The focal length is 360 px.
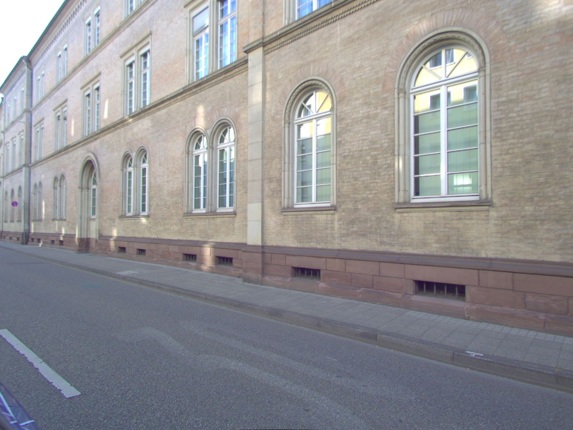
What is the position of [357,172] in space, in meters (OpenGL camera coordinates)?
(1.40, 0.80, -7.03)

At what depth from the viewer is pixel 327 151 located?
7.88 metres

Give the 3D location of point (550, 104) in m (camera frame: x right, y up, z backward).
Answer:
(3.66, 1.49, -5.00)

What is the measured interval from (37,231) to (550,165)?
3004cm

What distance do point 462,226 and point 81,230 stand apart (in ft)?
63.7

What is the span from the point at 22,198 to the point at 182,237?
23.2 meters

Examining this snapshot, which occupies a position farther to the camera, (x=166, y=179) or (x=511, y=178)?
(x=166, y=179)

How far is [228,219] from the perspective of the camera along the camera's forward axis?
10332 millimetres

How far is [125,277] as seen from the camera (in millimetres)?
10557

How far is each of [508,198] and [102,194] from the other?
17.0m

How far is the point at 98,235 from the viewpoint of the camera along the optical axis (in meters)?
17.2

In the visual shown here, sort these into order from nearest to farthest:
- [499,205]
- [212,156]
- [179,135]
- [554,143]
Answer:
[554,143] < [499,205] < [212,156] < [179,135]

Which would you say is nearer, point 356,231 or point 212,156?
point 356,231

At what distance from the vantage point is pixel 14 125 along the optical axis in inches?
1197

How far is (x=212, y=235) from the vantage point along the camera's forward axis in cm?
1084

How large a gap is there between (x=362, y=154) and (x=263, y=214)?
2.98 m

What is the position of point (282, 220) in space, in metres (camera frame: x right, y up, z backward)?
(-0.09, -0.13, -8.41)

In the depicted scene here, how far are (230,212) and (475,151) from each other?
6442 mm

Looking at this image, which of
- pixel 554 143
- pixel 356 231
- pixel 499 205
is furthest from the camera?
pixel 356 231

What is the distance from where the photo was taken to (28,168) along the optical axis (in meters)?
27.2

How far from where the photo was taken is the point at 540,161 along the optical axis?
16.6ft

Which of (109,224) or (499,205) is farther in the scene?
(109,224)

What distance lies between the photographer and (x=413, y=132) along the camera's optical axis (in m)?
6.53
